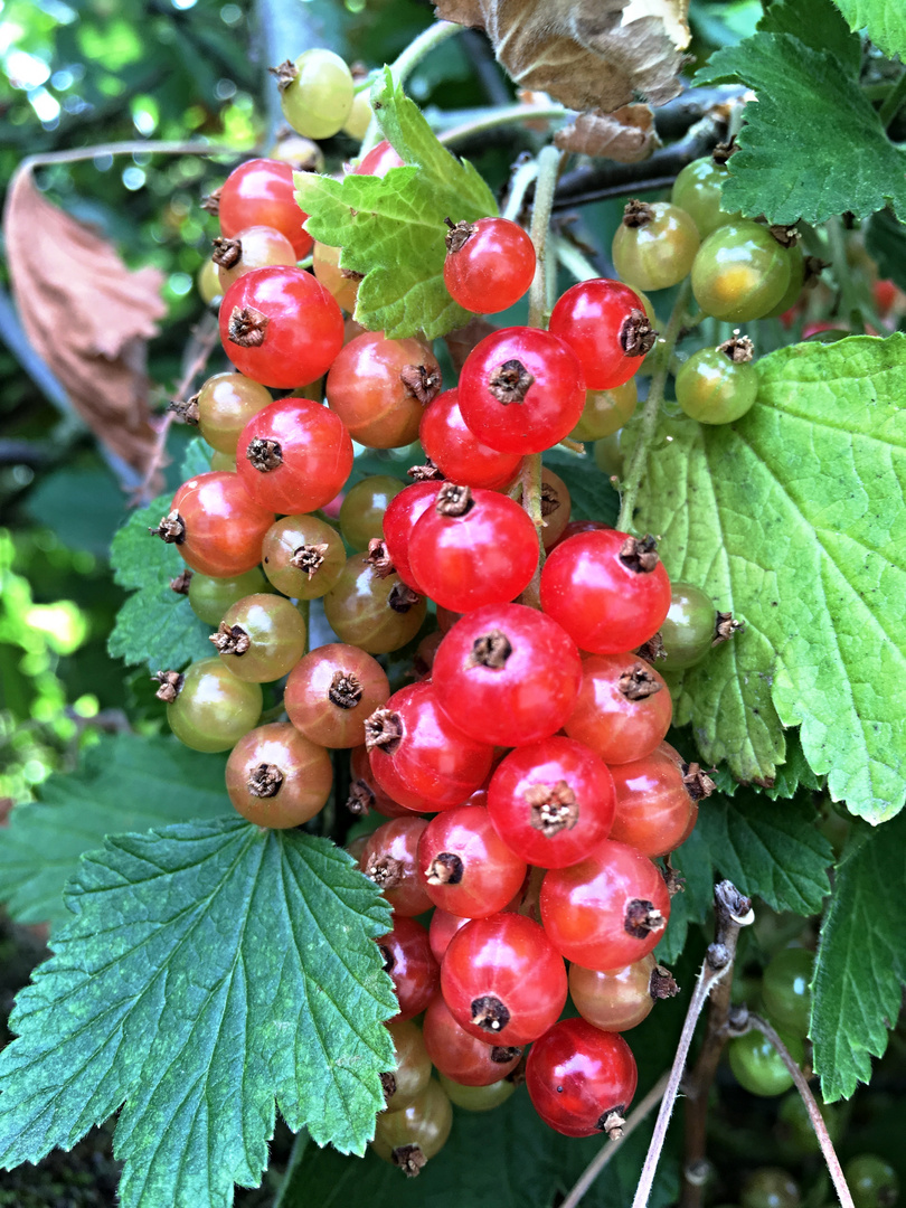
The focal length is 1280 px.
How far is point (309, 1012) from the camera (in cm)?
9.4
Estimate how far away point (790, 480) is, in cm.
10.0
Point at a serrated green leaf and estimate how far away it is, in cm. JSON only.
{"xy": [398, 223], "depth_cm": 9.5}
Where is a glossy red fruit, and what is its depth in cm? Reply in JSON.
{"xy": [508, 675], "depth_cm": 8.0}
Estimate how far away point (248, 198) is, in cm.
10.9
